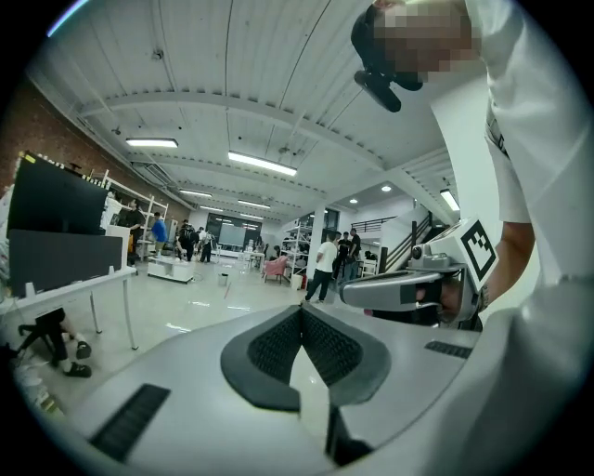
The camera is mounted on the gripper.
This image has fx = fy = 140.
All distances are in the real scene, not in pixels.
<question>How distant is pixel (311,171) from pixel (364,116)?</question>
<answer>5.6 feet</answer>
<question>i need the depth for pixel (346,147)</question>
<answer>6.0 feet</answer>
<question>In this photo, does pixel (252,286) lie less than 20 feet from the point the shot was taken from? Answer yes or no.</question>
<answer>Yes</answer>
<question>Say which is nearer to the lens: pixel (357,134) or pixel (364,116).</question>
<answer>Pixel (364,116)</answer>
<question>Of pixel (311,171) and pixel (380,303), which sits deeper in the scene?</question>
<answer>Pixel (311,171)</answer>
